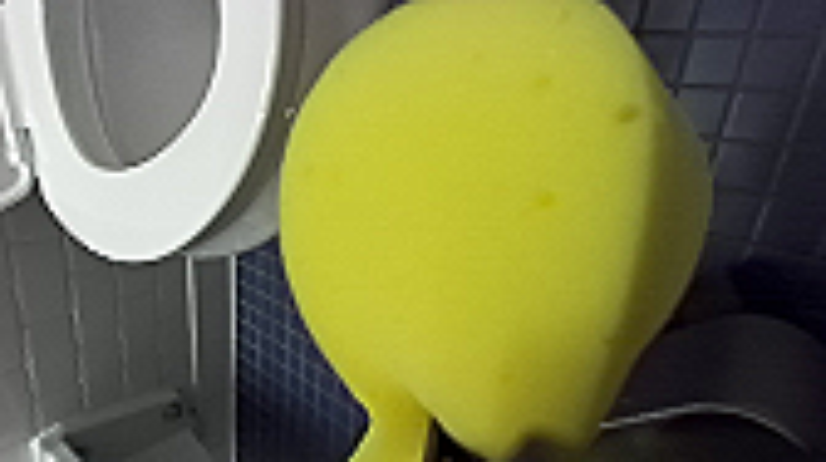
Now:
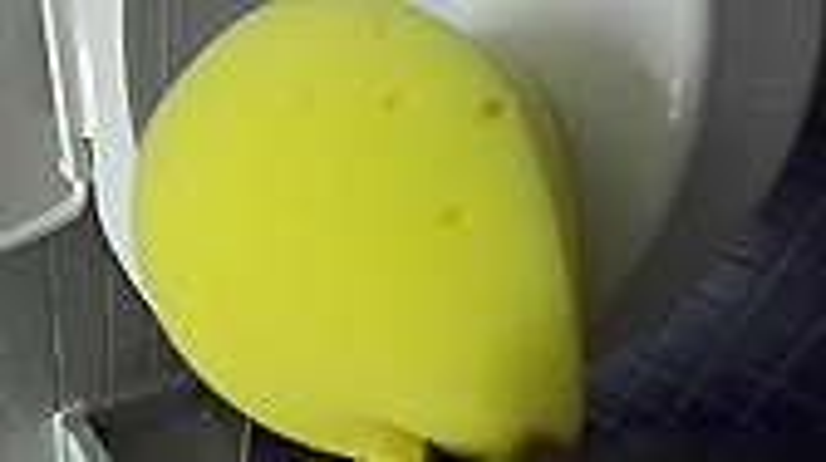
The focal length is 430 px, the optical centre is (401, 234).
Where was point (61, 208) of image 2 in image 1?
[8, 191]
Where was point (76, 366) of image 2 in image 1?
[50, 389]
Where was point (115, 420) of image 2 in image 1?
[94, 443]
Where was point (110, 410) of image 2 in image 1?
[90, 429]
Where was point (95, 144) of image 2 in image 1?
[35, 135]
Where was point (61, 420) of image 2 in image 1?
[38, 443]
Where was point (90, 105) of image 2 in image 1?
[26, 100]
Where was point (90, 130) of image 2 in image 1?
[28, 120]
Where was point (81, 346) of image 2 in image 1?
[53, 368]
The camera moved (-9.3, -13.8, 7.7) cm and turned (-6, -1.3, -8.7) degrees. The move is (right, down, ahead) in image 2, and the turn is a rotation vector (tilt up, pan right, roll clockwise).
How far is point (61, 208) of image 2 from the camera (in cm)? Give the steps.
In image 1: (8, 191)
Lens distortion: small
Corrected for the turn = (8, 191) rotated by (6, 1.3, 8.7) degrees = (31, 87)
Parallax in y = 87 - 208 = -121 px
Pixels from centre = 87 - 234 = -147 px
Depth = (focal length * move down - pixels from centre * move ahead) / parallax = (430 * (-13.8) - (-147) * 7.7) / (-121) = (-5934 - (-1131.9)) / (-121) = -4802.1 / (-121) = 39.7 cm
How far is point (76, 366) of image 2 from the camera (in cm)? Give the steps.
In image 1: (50, 389)
Lens distortion: small
Corrected for the turn = (50, 389) rotated by (6, 1.3, 8.7) degrees = (59, 287)
Parallax in y = 287 - 366 = -79 px
Pixels from centre = 287 - 234 = 53 px
Depth = (focal length * move down - pixels from centre * move ahead) / parallax = (430 * (-13.8) - 53 * 7.7) / (-79) = (-5934 - 408.1) / (-79) = -6342.1 / (-79) = 80.3 cm
